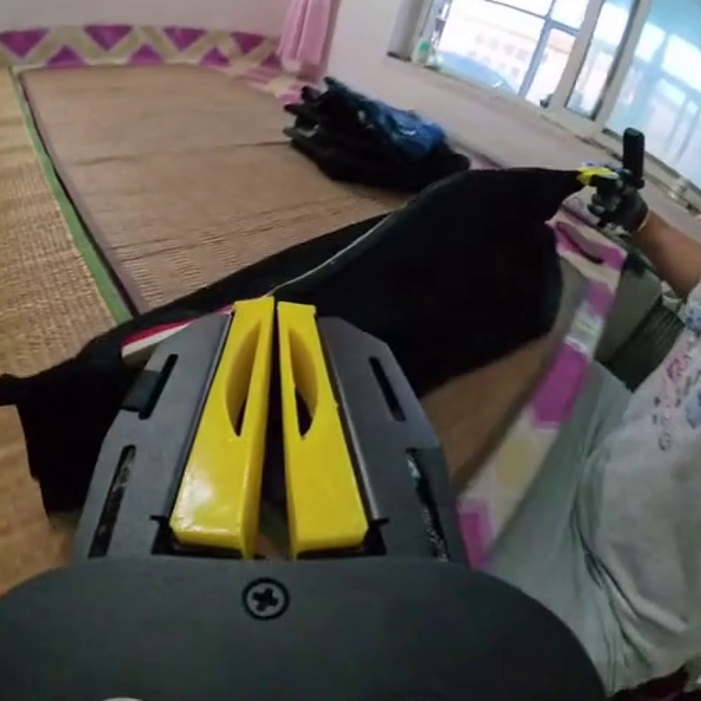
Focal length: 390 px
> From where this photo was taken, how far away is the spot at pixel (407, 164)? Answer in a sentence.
The spot at pixel (407, 164) has a depth from the camera of 86.9 cm.
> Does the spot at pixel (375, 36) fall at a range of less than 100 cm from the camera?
No
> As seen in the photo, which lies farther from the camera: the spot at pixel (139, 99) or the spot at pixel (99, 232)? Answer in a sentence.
As for the spot at pixel (139, 99) and the spot at pixel (99, 232), the farther away is the spot at pixel (139, 99).
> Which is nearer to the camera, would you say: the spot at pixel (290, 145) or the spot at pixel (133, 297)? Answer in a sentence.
Depth-wise, of the spot at pixel (290, 145) and the spot at pixel (133, 297), the nearer is the spot at pixel (133, 297).
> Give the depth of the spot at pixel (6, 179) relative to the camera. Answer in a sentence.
From the lens, the spot at pixel (6, 179) is about 46.8 cm away.
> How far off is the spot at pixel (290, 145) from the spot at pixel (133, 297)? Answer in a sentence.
The straight-line distance between the spot at pixel (133, 297) and the spot at pixel (290, 145) is 75.4 cm.
